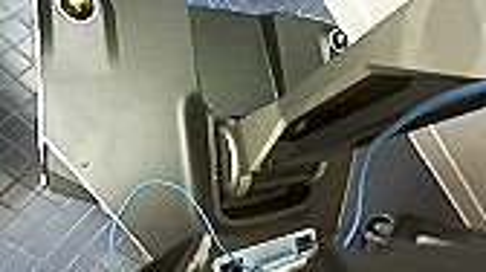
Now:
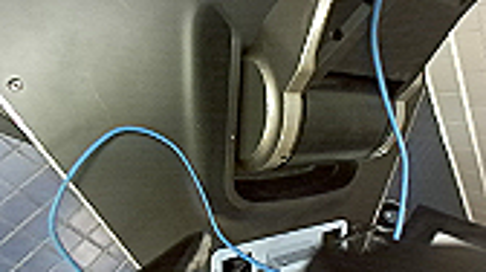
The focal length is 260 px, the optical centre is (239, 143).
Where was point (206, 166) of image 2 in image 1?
[201, 198]
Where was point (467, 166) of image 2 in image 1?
[445, 173]
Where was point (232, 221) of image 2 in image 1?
[224, 235]
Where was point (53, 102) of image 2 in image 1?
[105, 171]
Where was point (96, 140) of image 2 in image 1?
[132, 191]
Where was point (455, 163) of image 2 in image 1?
[435, 171]
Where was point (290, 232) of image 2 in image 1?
[269, 241]
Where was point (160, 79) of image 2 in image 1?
[166, 147]
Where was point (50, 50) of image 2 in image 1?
[102, 141]
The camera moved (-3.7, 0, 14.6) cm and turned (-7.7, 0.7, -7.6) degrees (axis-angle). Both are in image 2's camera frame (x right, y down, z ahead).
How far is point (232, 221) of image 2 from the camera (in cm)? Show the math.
In image 1: (224, 235)
Lens distortion: small
With the camera's turn undone = (224, 235) rotated by (7.7, -0.7, 7.6) degrees = (212, 195)
Disparity in y = 195 - 221 = -26 px
Pixels from centre = 195 - 143 = 52 px
Depth = (focal length × move down - pixels from centre × move ahead) / disparity = (260 × 0 - 52 × 14.6) / (-26) = (0 - 759.2) / (-26) = -759.2 / (-26) = 29.2 cm
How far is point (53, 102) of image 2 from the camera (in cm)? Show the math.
In image 1: (105, 171)
Lens distortion: small
With the camera's turn undone = (105, 171) rotated by (7.7, -0.7, 7.6) degrees = (101, 118)
Disparity in x = 101 - 53 = 48 px
Pixels from centre = 101 - 239 = -138 px
Depth = (focal length × move right - pixels from centre × move ahead) / disparity = (260 × (-3.7) - (-138) × 14.6) / 48 = (-962 - (-2014.8)) / 48 = 1052.8 / 48 = 21.9 cm
